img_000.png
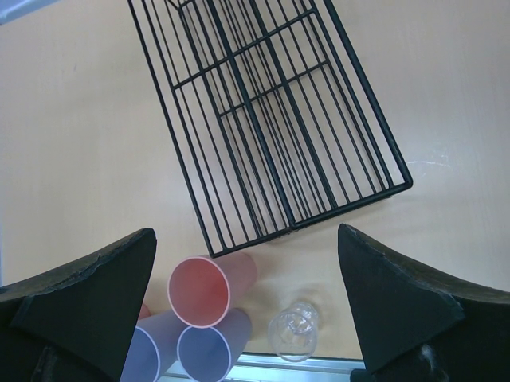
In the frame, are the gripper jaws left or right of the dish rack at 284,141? Left.
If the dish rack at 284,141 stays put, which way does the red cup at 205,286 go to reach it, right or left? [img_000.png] Right.
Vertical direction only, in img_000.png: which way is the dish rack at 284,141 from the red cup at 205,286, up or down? Up.
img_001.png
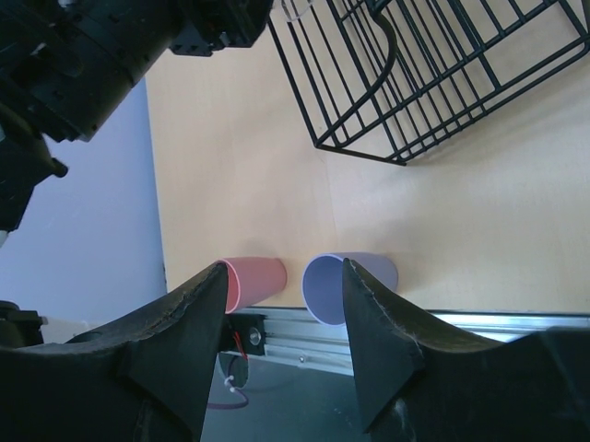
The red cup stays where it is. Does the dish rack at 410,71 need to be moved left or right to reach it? Left.
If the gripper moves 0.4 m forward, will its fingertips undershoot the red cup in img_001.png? No.
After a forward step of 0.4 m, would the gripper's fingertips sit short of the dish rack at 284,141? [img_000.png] No.
